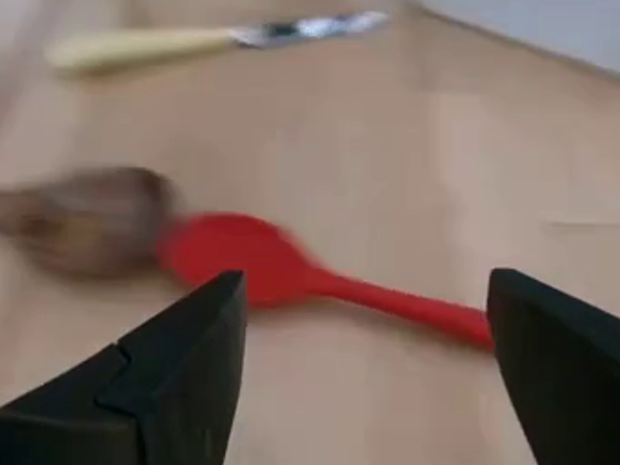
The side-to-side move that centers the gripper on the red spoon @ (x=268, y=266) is 2.8 cm left.
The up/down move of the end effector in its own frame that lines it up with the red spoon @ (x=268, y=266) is 6.1 cm down.
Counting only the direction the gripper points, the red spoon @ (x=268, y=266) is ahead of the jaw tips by 12.6 cm.
